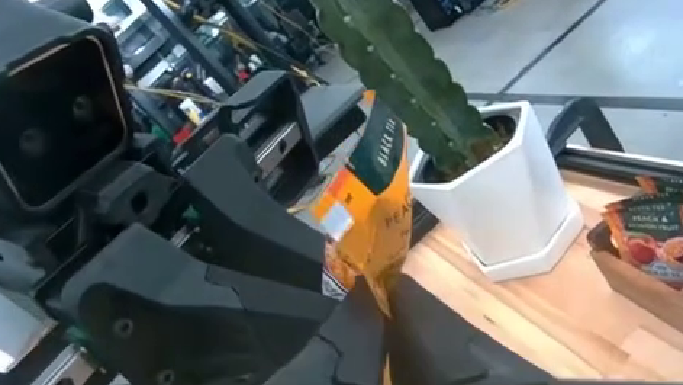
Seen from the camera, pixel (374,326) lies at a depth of 7.7 centimetres.
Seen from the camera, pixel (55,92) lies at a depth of 13.6 centimetres.
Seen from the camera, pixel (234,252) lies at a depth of 15.5 centimetres.
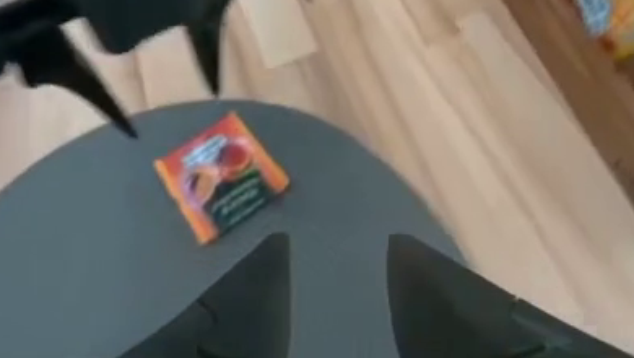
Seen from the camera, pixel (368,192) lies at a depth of 32.0 centimetres.
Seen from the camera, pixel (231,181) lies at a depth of 33.5 centimetres.
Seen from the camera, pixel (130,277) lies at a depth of 31.8 centimetres.
